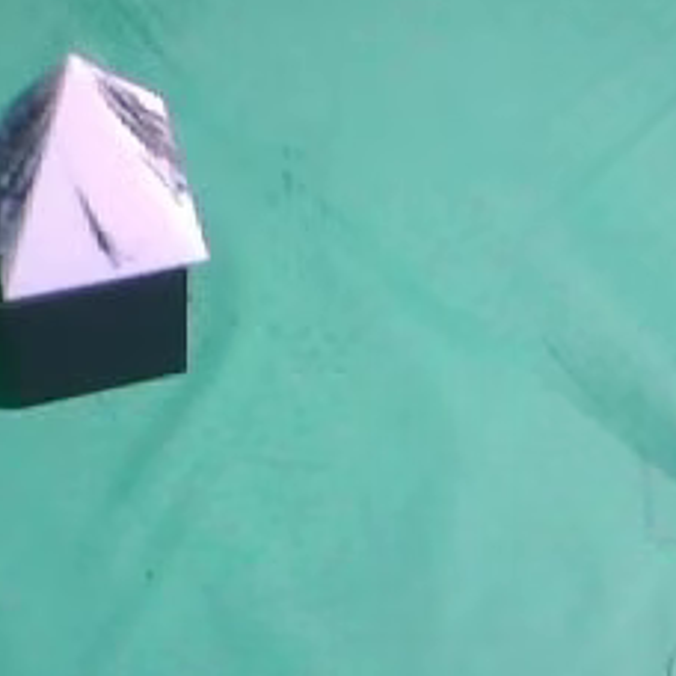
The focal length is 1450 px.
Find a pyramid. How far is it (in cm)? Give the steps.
Position in the image: (81, 182)
Edges: (53, 68), (107, 284)
Size in the image = √((107 − 53)² + (284 − 68)²) = 223 px
Actual size ≈ 6.1 cm
Distance = focal length × actual size / size in the image = 1450 × 6.1 / 223 = 39.7 cm
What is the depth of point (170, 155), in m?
0.42
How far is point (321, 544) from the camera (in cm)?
45.4
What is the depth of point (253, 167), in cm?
51.3
